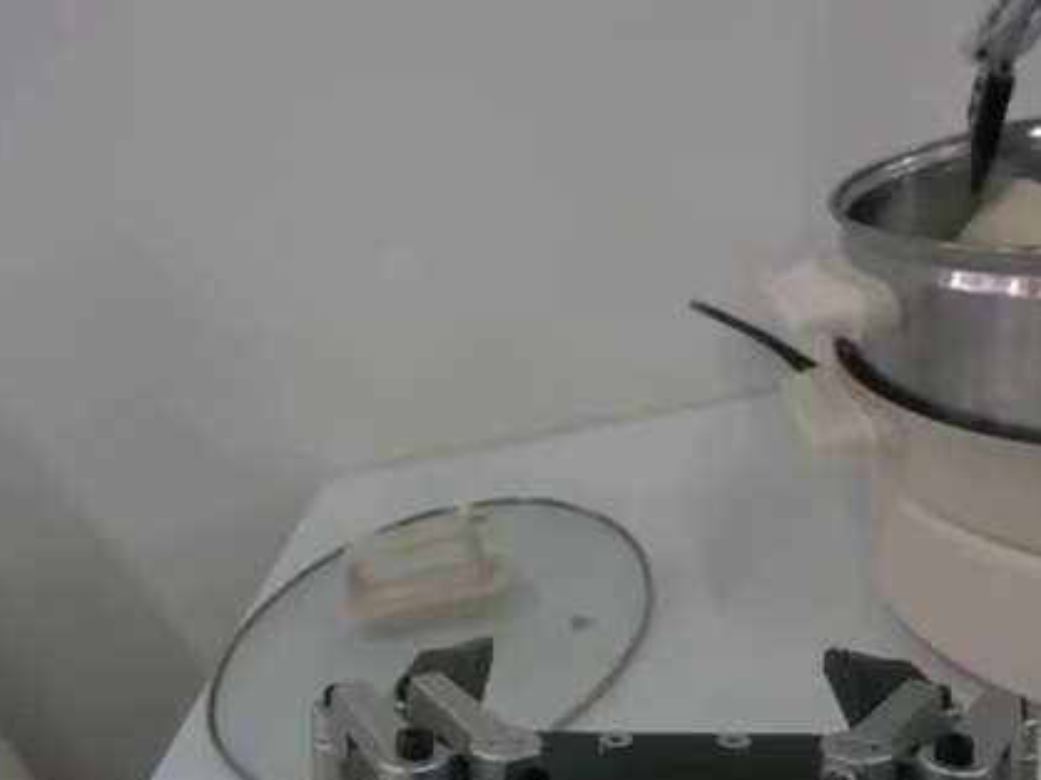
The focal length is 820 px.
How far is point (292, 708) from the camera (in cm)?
46.7
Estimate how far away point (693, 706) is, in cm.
41.8
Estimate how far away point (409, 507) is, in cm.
66.6
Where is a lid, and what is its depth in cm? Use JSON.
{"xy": [521, 571], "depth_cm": 54.4}
